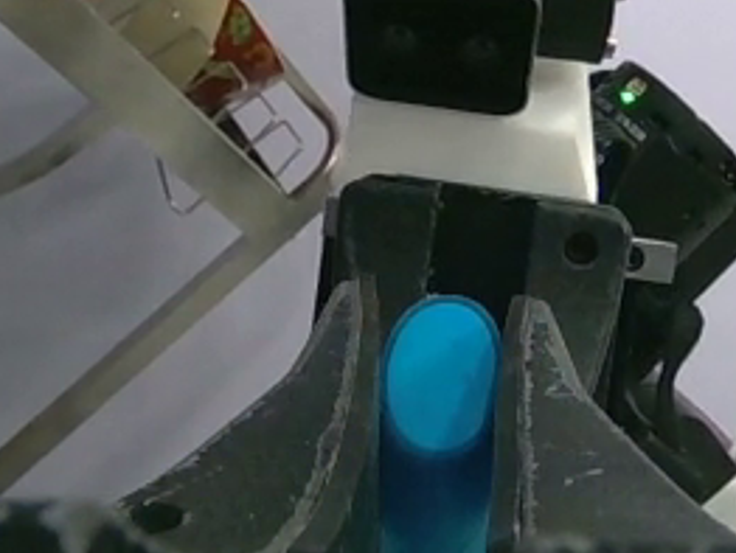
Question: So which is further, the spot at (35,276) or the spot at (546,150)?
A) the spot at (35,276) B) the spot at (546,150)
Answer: A)

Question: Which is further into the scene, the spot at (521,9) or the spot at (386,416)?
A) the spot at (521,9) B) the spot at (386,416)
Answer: A)

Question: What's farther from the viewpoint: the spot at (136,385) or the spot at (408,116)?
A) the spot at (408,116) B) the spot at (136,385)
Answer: B)

